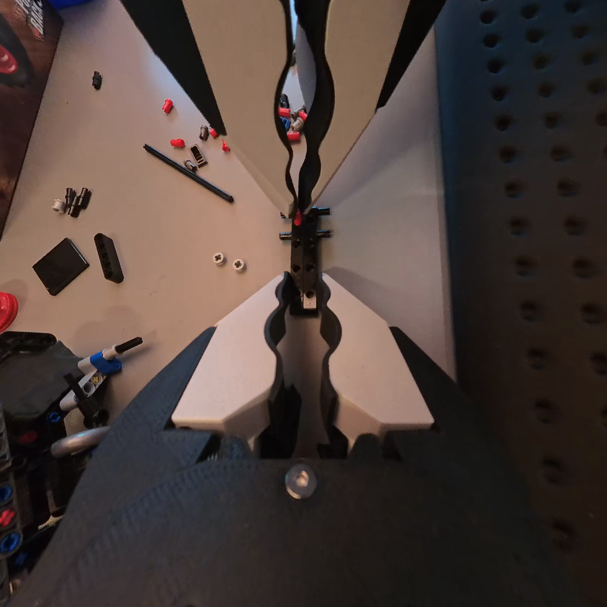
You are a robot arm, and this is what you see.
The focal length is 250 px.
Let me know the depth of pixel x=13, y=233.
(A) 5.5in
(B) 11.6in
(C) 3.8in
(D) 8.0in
D
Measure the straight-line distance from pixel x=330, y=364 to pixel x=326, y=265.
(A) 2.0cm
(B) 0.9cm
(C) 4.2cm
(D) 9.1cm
D
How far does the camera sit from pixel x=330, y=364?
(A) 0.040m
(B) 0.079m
B
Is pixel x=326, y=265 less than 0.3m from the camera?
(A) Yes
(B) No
A
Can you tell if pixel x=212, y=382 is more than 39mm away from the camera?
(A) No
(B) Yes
B
